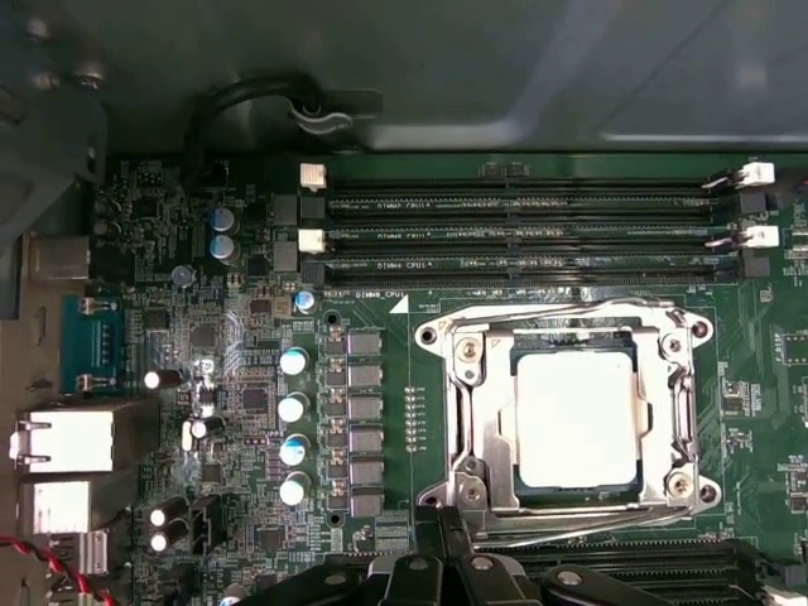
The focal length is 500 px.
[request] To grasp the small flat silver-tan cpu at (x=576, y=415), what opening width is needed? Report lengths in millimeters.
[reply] 40
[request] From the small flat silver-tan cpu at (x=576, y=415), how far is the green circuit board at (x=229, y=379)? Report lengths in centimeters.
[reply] 11.4
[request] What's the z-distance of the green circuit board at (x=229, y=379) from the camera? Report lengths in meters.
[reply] 0.165
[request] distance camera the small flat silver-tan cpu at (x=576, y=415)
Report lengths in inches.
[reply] 6.3
